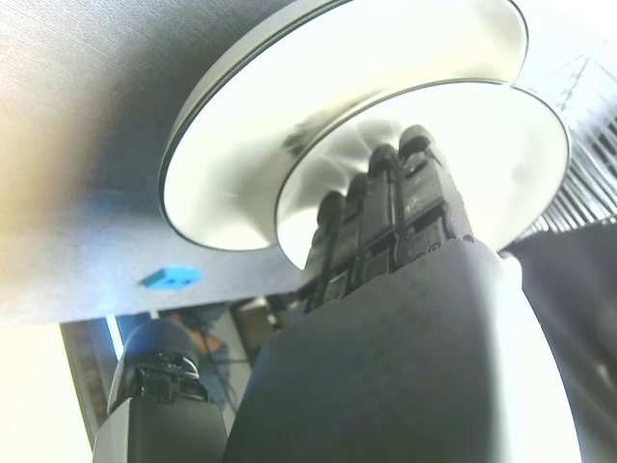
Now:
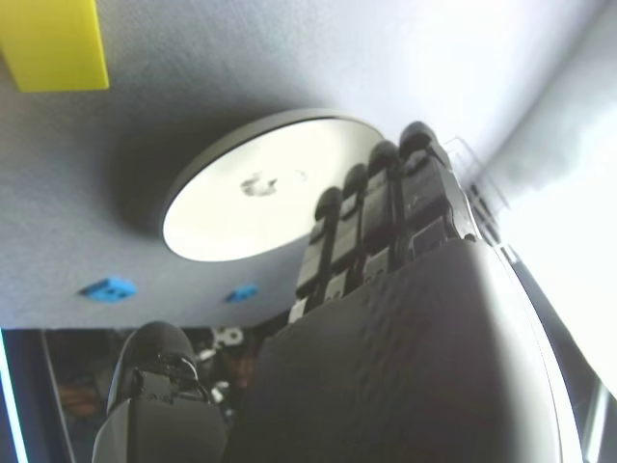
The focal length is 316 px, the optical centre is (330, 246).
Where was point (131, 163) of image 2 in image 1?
[115, 139]
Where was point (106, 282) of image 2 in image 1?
[162, 273]
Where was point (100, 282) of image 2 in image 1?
[156, 273]
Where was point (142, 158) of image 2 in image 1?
[127, 129]
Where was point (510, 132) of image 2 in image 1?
out of view
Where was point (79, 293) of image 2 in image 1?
[139, 284]
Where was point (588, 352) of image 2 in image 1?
out of view
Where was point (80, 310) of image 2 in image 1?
[150, 297]
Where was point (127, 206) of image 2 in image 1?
[144, 195]
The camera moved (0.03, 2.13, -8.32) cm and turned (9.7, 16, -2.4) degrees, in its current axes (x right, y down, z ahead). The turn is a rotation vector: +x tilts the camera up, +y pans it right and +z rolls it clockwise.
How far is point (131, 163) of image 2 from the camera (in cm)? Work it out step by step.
In image 1: (115, 139)
Lens distortion: small
Without the rotation = (115, 139) rotated by (-9.7, -16, 2.4) degrees = (-26, 163)
Disparity in x = -26 - 131 = -157 px
Pixels from centre = -26 - 330 = -356 px
Depth = (focal length * move right - pixels from centre * move ahead) / disparity = (316 * 0.03 - (-356) * (-8.32)) / (-157) = (9.48 - 2961.92) / (-157) = -2952.44 / (-157) = 18.8 cm
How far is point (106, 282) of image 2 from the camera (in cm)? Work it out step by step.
In image 1: (162, 273)
Lens distortion: small
Without the rotation = (162, 273) rotated by (-9.7, -16, 2.4) degrees = (13, 330)
Disparity in x = 13 - 106 = -93 px
Pixels from centre = 13 - 330 = -317 px
Depth = (focal length * move right - pixels from centre * move ahead) / disparity = (316 * 0.03 - (-317) * (-8.32)) / (-93) = (9.48 - 2637.44) / (-93) = -2627.96 / (-93) = 28.3 cm
